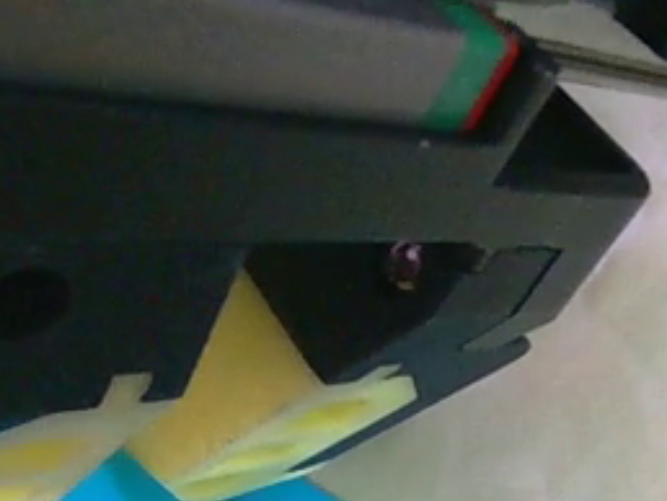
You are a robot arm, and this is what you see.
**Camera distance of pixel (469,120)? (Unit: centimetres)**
6.6 centimetres.

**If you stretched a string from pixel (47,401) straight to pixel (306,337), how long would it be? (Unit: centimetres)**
3.0 centimetres.

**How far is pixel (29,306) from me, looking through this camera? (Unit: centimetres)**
6.4 centimetres.

